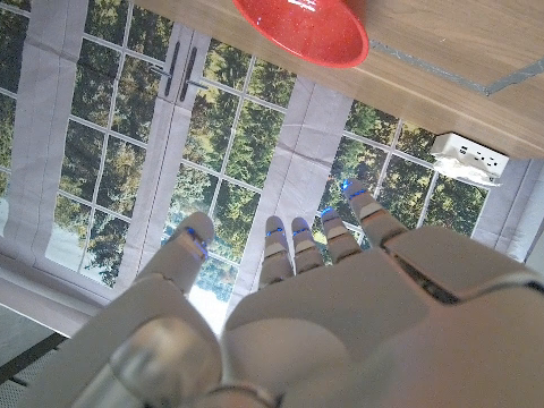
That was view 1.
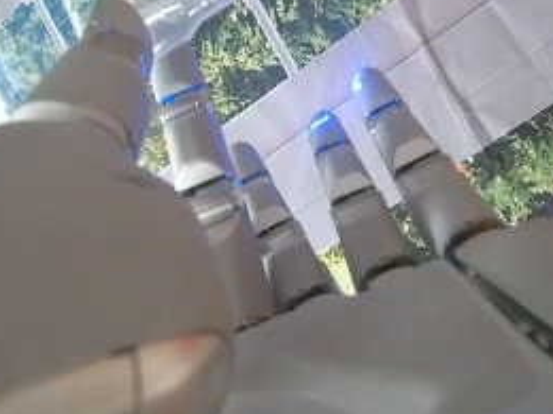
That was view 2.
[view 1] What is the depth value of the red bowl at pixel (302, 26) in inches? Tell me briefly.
13.2 in, roughly.
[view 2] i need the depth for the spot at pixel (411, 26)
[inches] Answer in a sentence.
It's roughly 16.7 in from the lens.
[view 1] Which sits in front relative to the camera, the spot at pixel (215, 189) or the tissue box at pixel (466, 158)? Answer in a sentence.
The tissue box at pixel (466, 158) is in front.
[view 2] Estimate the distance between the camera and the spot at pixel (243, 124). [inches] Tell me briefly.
18.5 in, roughly.
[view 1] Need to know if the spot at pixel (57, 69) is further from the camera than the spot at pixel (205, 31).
yes
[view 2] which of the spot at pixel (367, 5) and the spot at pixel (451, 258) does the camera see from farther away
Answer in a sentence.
The spot at pixel (367, 5) sits farther back.
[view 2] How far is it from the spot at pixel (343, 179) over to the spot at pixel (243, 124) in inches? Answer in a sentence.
My estimate is 13.1 in.
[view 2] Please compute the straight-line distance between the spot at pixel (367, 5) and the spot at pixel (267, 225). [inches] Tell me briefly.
Roughly 13.8 in.
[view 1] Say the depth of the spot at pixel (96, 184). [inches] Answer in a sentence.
The camera is 30.3 in from the spot at pixel (96, 184).
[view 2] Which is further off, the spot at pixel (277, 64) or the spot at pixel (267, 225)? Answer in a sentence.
The spot at pixel (277, 64) lies farther out.
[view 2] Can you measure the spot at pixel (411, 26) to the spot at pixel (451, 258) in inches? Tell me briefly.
About 14.6 in apart.
